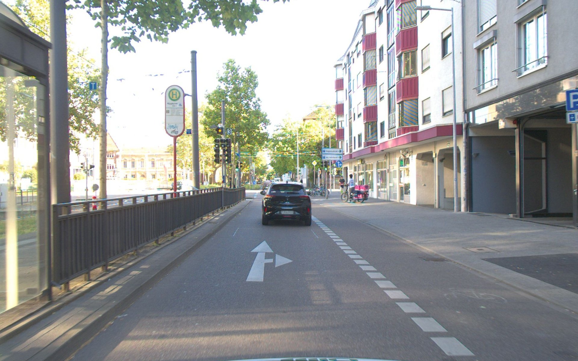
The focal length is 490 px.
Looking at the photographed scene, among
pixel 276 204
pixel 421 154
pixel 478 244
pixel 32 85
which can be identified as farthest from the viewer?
pixel 421 154

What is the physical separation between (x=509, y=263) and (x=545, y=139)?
11121mm

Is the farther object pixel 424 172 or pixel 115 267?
pixel 424 172

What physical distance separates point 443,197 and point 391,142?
18.9 feet

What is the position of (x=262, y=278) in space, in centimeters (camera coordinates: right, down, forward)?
(-47, 148, 750)

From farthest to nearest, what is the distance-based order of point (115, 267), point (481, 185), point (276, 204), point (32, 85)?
1. point (481, 185)
2. point (276, 204)
3. point (115, 267)
4. point (32, 85)

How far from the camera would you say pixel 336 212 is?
24.1 metres

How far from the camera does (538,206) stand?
59.5ft

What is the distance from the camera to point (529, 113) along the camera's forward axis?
1709 cm

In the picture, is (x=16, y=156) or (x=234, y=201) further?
(x=234, y=201)

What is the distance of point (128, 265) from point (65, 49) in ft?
10.3

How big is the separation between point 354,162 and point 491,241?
38204 millimetres

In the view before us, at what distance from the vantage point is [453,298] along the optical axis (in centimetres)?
644

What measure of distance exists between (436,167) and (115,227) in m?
21.0

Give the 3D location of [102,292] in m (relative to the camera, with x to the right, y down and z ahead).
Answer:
(-2.28, 1.31, 5.81)

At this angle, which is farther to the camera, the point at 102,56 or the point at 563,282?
the point at 102,56

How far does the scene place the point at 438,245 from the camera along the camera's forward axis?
1165 centimetres

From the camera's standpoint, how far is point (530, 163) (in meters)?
18.1

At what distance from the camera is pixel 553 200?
717 inches

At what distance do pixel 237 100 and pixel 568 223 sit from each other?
2350 centimetres

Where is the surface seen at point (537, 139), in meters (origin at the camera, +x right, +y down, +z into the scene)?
(9.16, -1.37, 18.23)

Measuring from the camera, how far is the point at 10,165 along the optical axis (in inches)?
171

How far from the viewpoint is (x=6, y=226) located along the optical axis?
4245mm
